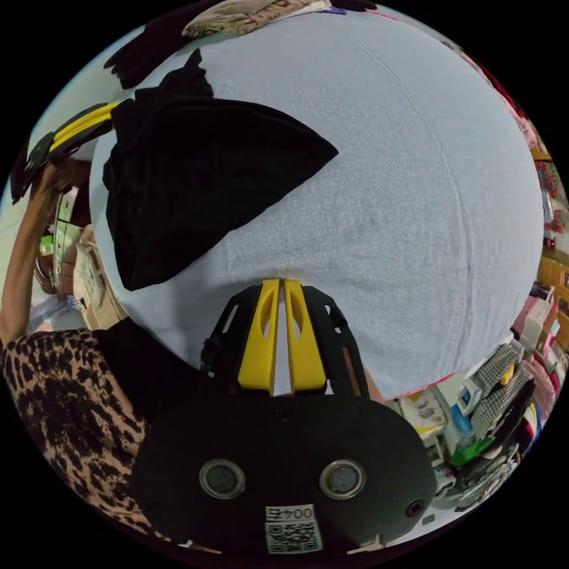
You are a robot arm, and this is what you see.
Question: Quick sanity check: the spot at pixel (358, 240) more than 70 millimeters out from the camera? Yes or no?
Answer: yes

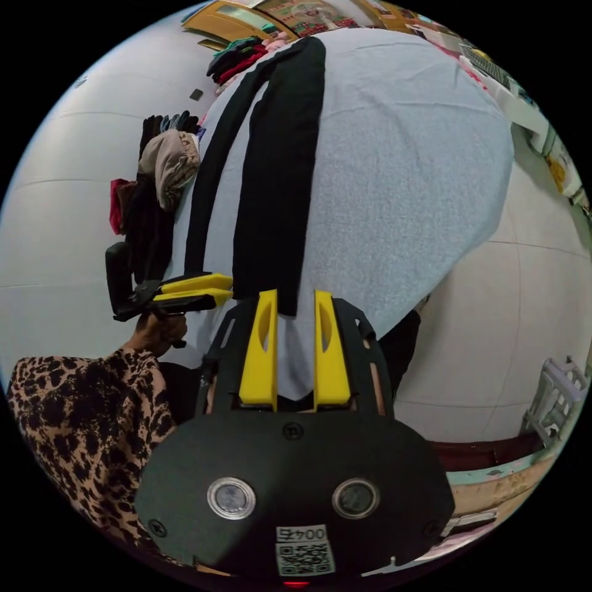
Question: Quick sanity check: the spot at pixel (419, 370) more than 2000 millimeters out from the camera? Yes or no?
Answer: no

